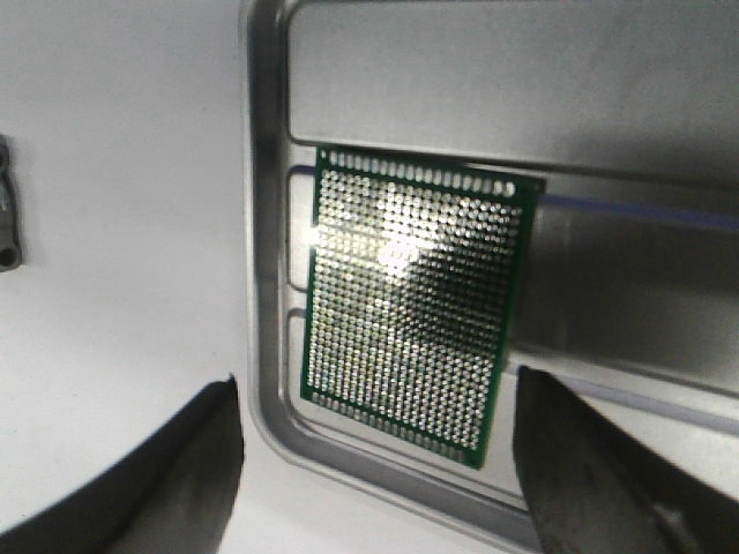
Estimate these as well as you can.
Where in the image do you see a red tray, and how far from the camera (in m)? Not in view
Where in the image do you see the tray, and how far from the camera (in m)? 262,346, 0.180 meters
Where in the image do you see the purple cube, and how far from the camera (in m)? Not found
